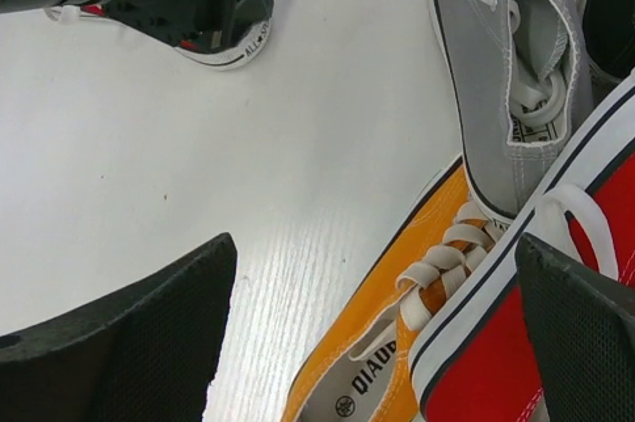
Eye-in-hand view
To drag a selection box from the center of the grey shoe at pixel x=505, y=9 to the center of the orange shoe at pixel x=350, y=405 in top-origin pixel coordinates, would the y displacement be negative or positive?
positive

Which way would a fan aimed from the grey shoe at pixel x=505, y=9 at the orange shoe at pixel x=350, y=405 push the air, right or left as seen by the camera?
left

With y growing downward, would a filter keeping objects whose y is smaller than the y of the grey shoe at pixel x=505, y=9 keep the orange shoe at pixel x=350, y=405?
no

Would the grey shoe at pixel x=505, y=9 appear on the left or right if this photo were shown unmirrored?
right

